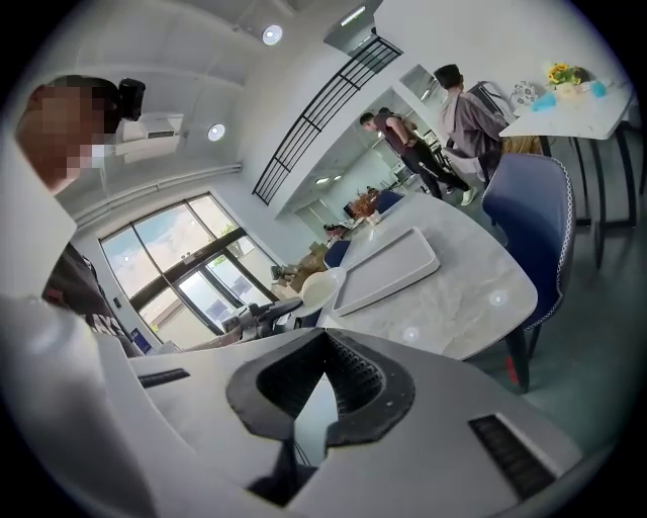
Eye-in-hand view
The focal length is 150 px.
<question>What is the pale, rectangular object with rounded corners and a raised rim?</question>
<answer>It is a tray.</answer>
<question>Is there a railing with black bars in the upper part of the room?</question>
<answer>Yes, a railing with black bars is visible in the upper part of the room.</answer>
<question>Could you work out the distance between the spot at pixel <420, 327> and the plate located at <315, 287>? I need it in m.</question>
<answer>0.23 meters</answer>
<question>depth from camera for the plate located at <315, 287>
I need it in m.</question>
<answer>0.32 meters</answer>
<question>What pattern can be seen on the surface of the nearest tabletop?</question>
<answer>The tabletop has a marble-like pattern of faint grey veining.</answer>
